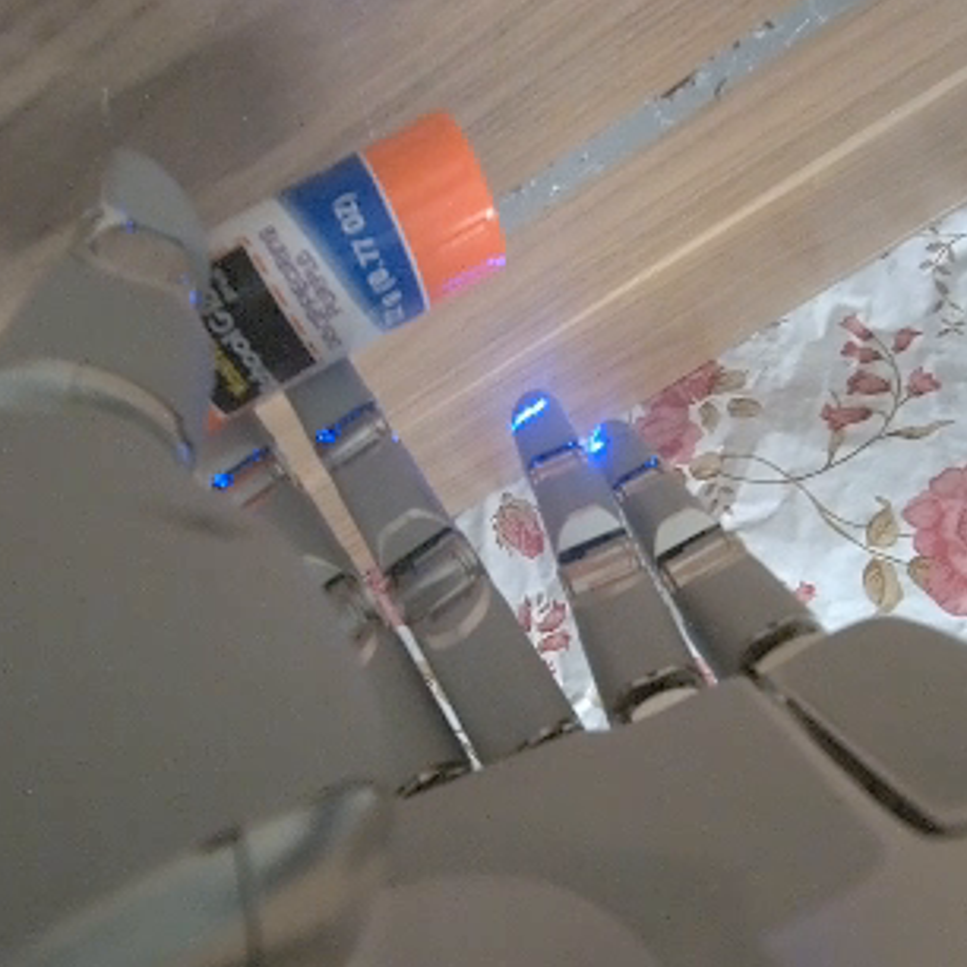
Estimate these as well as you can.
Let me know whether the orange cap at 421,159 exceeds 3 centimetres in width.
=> no
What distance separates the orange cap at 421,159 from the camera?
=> About 12.1 centimetres.
